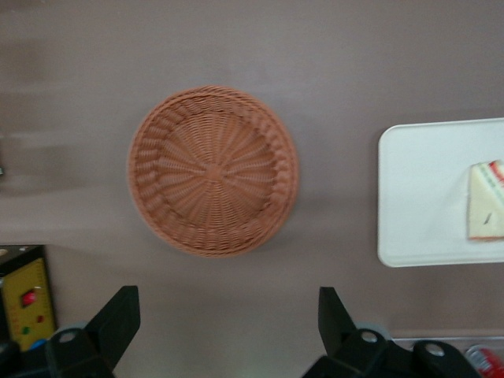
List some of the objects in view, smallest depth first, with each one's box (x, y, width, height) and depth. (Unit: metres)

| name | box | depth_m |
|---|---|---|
| white tray | [378, 118, 126, 149] | 0.551 |
| cake slice | [468, 161, 36, 80] | 0.556 |
| brown wicker basket | [128, 86, 170, 171] | 0.558 |
| yellow black box | [0, 245, 57, 106] | 0.564 |

